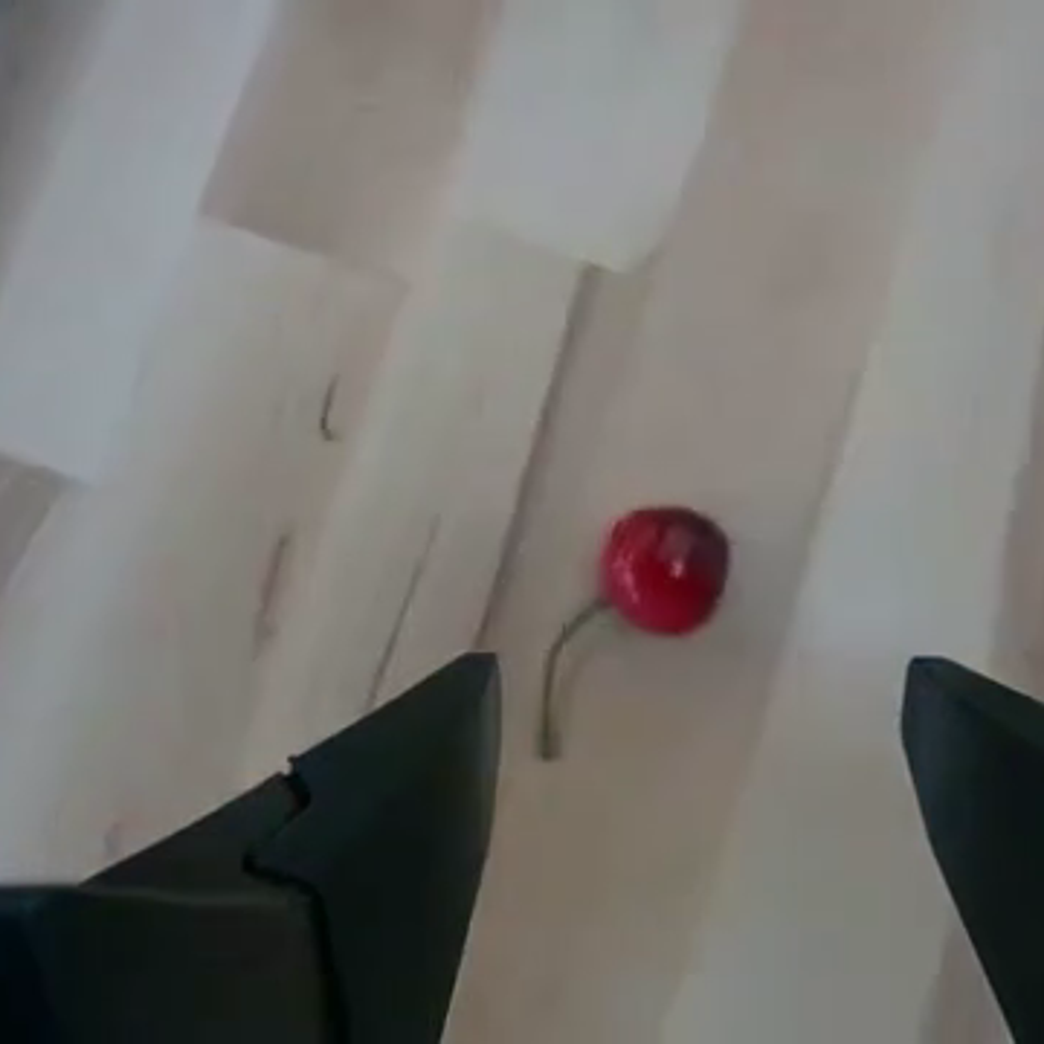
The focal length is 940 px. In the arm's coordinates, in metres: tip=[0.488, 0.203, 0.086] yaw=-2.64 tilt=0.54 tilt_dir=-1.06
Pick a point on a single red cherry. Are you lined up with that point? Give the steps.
Single red cherry: pixel (665, 569)
Where the gripper would land: (678, 700)
Error right in the picture ≈ -0.003 m
Error up in the picture ≈ 0.021 m
Picture right, in the arm's axes = (cos(yaw), sin(yaw)) = (cos(-2.64), sin(-2.64)) = (-0.877, -0.481)
Picture up, in the arm's axes = (-sin(yaw), cos(yaw)) = (0.481, -0.877)
Move = error right × picture right + error up × picture up = -0.003 × (-0.877, -0.481) + 0.021 × (0.481, -0.877) = (0.013, -0.017) m
New position = tip + move = (0.488, 0.203) + (0.013, -0.017) = (0.501, 0.186) m
Length of the move = √(0.013² + (-0.017)²) = 0.021 m
Lined up (within 0.02 m)? 0.021 ≥ 0.02, so no
